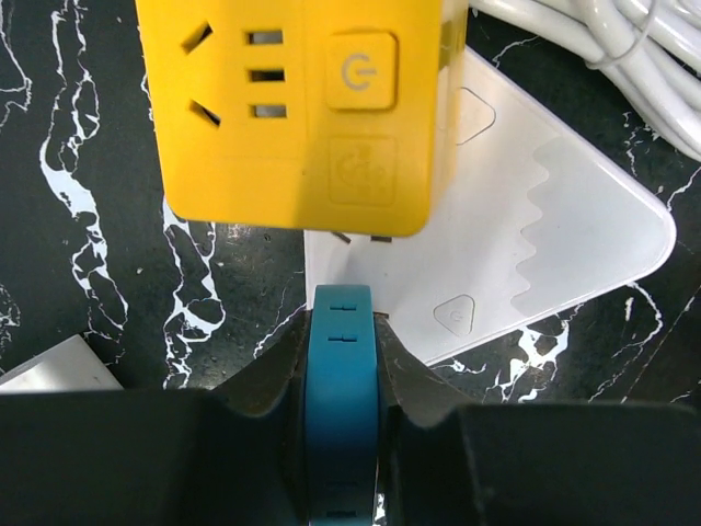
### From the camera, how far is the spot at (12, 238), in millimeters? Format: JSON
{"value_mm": 195}

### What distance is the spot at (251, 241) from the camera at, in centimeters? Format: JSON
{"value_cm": 18.7}

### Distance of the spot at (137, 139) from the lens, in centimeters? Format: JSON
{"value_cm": 17.5}

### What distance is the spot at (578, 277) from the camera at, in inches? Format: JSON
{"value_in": 5.1}

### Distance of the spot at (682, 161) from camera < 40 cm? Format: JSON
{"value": true}

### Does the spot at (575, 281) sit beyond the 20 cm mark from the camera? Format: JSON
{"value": false}

